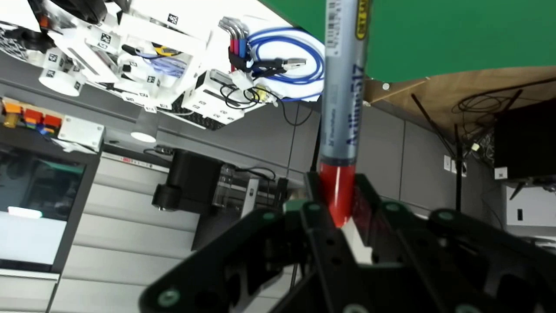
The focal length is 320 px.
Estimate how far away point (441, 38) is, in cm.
57.5
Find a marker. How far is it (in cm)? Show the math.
Pixel: (346, 39)
Opposite edges: (322, 112), (361, 113)
Span in the image = √((361 − 322)² + (113 − 112)²) = 39 px
True span ≈ 1.7 cm
Distance = focal length × true span ÷ span in the image = 320 × 1.7 ÷ 39 = 13.9 cm
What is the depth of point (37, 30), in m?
0.72
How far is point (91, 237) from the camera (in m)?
1.72
